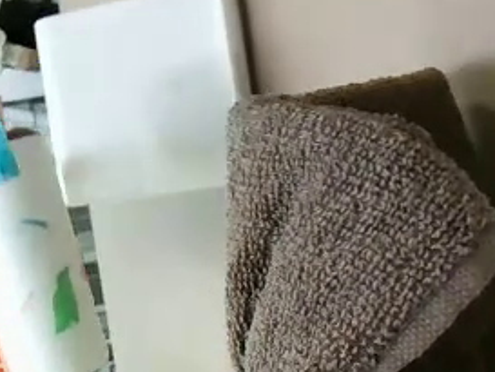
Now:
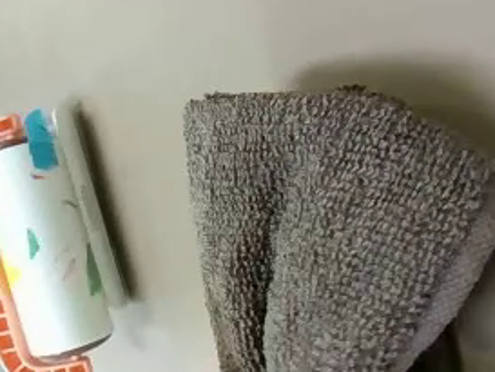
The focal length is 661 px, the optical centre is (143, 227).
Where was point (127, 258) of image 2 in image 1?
hidden
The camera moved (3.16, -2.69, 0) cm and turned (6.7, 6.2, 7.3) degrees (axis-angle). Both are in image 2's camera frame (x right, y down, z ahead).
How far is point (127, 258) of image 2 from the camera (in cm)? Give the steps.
Match in image 1: hidden, so can't triangulate
Depth ≈ 32.4 cm
